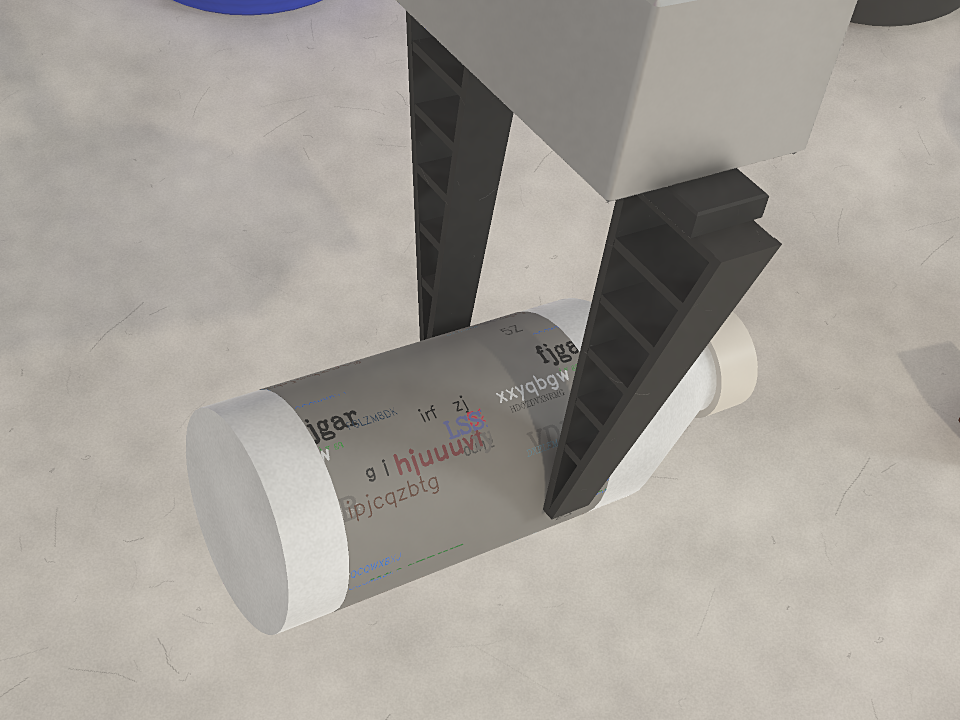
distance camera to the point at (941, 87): 67.6 centimeters.
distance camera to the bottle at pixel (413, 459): 32.3 centimeters.
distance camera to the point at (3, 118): 64.2 centimeters.
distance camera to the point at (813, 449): 54.1 centimeters.
